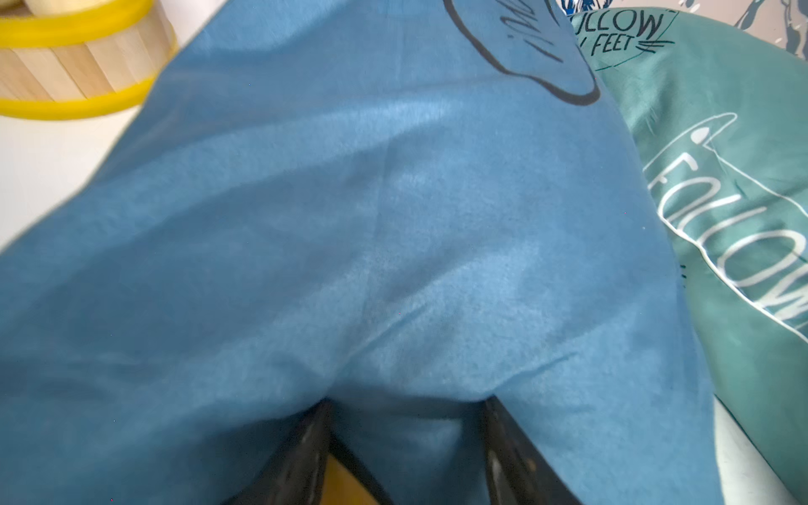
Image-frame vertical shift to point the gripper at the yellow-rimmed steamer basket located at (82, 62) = Up
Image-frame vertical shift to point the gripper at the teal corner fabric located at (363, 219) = Up
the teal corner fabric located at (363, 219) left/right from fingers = Left 12 mm
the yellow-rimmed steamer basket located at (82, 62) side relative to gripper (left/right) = Left
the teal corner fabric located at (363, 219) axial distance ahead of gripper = 18 mm
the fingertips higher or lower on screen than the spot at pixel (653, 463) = Higher
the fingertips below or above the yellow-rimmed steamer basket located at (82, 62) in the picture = Below
